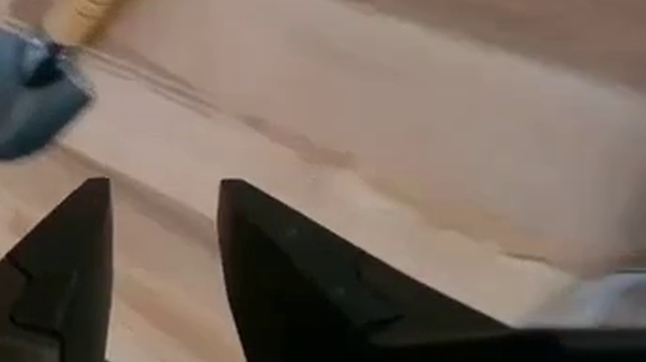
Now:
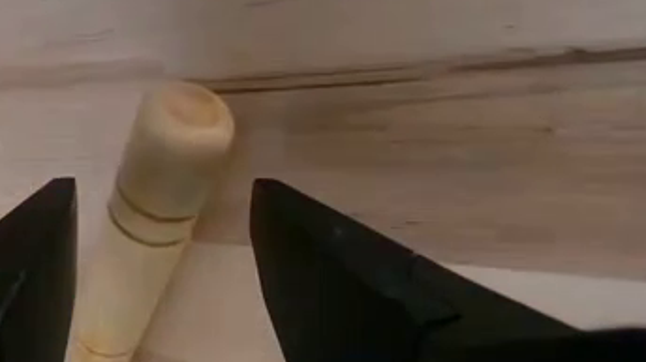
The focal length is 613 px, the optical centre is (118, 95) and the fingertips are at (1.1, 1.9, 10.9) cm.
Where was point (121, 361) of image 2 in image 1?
[97, 11]
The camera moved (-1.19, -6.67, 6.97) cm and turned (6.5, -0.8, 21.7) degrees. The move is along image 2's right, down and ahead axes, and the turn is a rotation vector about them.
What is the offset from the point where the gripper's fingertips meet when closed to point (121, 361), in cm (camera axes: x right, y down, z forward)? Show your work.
In image 1: (97, 11)
Lens distortion: small
Corrected for the turn = (97, 11) rotated by (-6.5, 0.8, -21.7) degrees = (89, 91)
Parallax in y = 91 - 361 = -270 px
Pixels from centre = 91 - 95 = -4 px
Depth = (focal length × move down - pixels from centre × move ahead) / parallax = (613 × (-6.67) - (-4) × 6.97) / (-270) = (-4088.71 - (-27.88)) / (-270) = -4060.83 / (-270) = 15.0 cm
Right of the camera = (x - centre x) × depth / focal length = (121 - 118) × 15.0 / 613 = 0.1 cm
Down from the camera = (y - centre y) × depth / focal length = (361 - 95) × 15.0 / 613 = 6.5 cm
Offset = (right, down, depth) - fingertips = (0.1, 6.5, 15.0) - (1.1, 1.9, 10.9) = (-1.0, 4.6, 4.1) cm
Between the fingers? no
